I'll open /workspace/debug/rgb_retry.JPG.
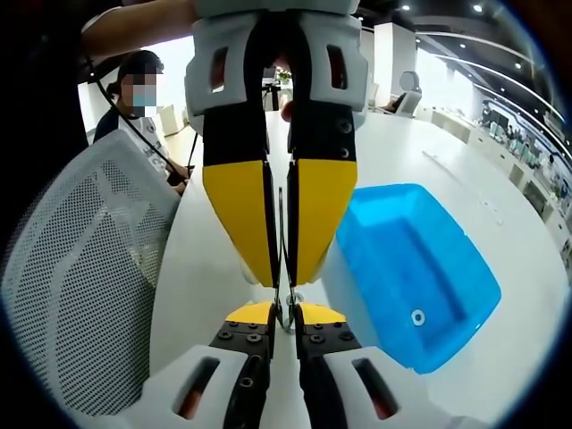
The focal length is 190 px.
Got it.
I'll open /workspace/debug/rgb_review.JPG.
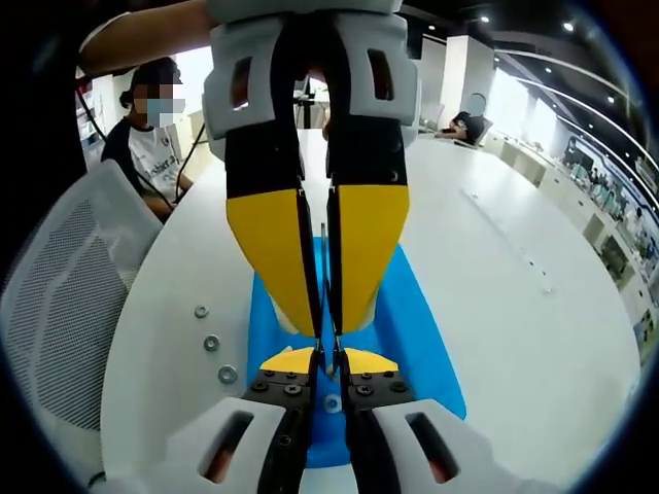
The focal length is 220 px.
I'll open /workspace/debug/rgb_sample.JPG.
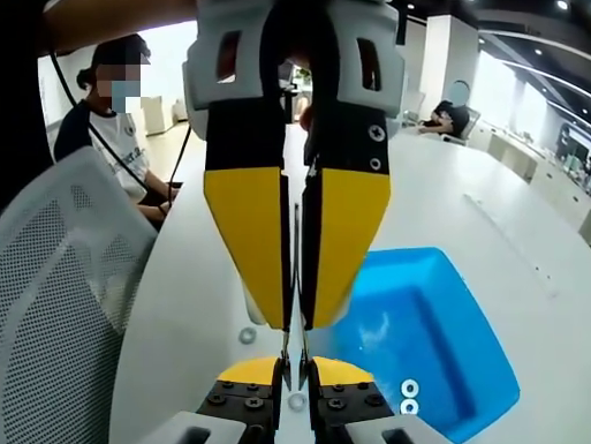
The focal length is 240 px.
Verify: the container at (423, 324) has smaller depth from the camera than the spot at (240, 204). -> no
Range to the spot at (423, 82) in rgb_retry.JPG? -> That's 2386 millimetres.
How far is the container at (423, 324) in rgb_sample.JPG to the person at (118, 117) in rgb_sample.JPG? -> Close to 983 millimetres.
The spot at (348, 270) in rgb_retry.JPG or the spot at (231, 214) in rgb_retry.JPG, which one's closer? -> That would be the spot at (231, 214) in rgb_retry.JPG.
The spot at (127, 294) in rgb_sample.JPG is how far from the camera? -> The depth is 224 millimetres.
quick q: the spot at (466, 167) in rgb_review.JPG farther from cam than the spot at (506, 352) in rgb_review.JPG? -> yes
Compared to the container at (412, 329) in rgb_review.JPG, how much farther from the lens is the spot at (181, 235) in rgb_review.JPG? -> The spot at (181, 235) in rgb_review.JPG sits 112 millimetres further back.
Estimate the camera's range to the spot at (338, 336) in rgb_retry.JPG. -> About 69 millimetres from the camera.
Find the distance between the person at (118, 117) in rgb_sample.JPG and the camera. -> About 630 millimetres.
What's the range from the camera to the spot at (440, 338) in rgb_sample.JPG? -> Around 178 millimetres.
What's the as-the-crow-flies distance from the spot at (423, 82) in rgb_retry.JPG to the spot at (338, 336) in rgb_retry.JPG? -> 4632 millimetres
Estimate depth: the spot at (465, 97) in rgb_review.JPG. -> 2535 millimetres or so.
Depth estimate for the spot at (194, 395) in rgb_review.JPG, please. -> Depth: 121 millimetres.
